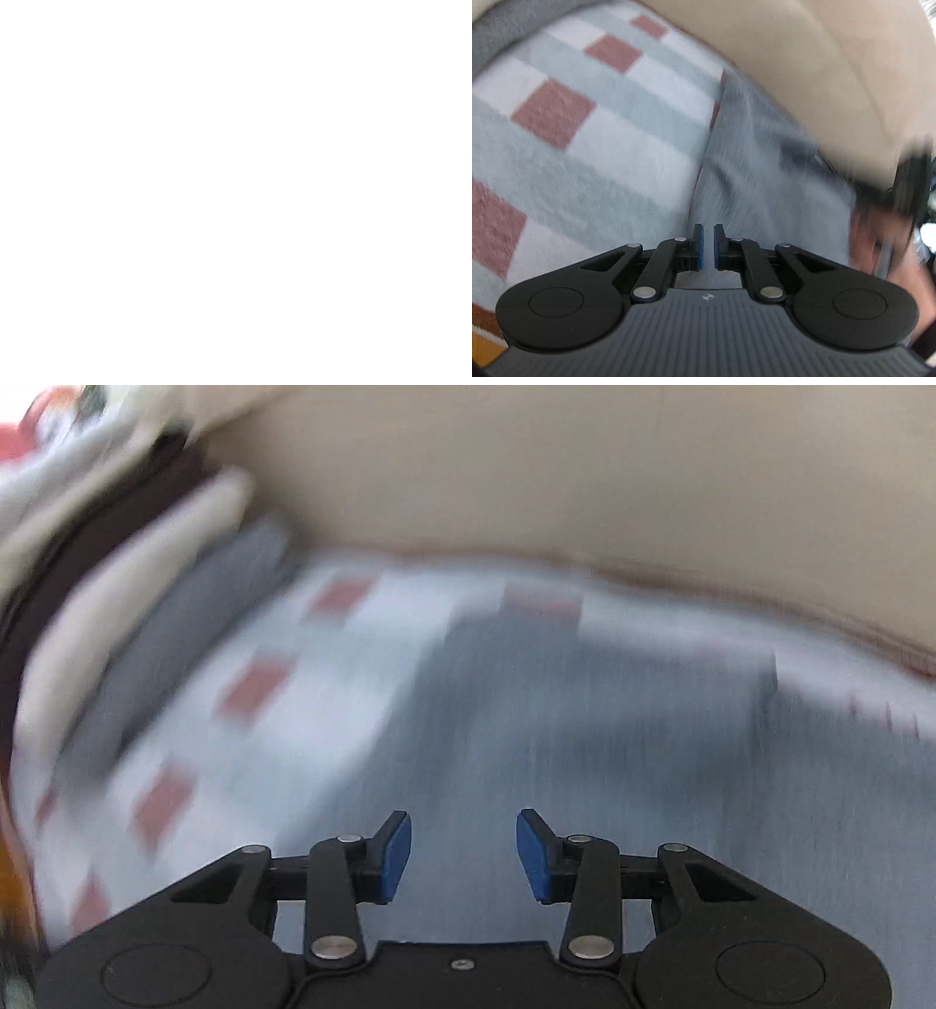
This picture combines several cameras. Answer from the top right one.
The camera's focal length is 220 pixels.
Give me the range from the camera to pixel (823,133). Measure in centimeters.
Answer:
Approx. 54.1 centimetres.
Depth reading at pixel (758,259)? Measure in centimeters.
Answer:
Approx. 8.7 centimetres.
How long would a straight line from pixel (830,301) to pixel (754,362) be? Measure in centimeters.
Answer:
Approx. 3.3 centimetres.
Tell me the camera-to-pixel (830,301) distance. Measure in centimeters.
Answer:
Approx. 5.4 centimetres.
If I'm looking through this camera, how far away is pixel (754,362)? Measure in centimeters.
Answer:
Approx. 3.7 centimetres.
